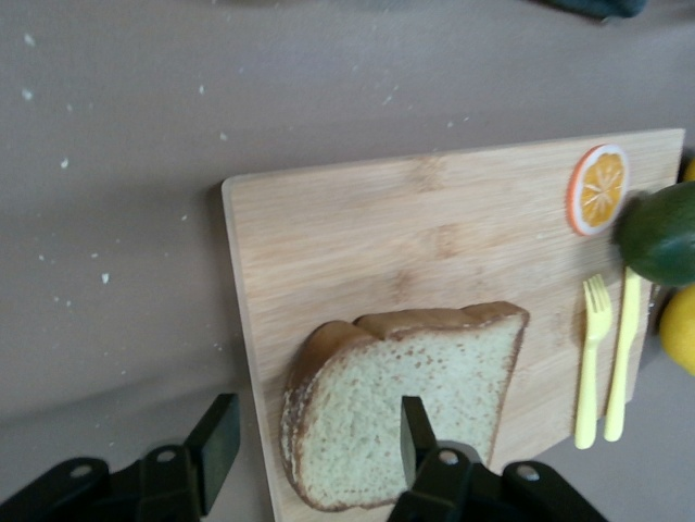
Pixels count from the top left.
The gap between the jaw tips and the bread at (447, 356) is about nine centimetres.
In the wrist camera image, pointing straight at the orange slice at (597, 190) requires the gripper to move up.
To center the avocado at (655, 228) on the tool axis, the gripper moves twenty centimetres right and seven centimetres up.
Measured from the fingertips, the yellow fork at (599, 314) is twenty-three centimetres away.
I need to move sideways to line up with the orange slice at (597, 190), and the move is seventeen centimetres right.
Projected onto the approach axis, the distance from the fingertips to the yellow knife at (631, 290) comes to sixteen centimetres.
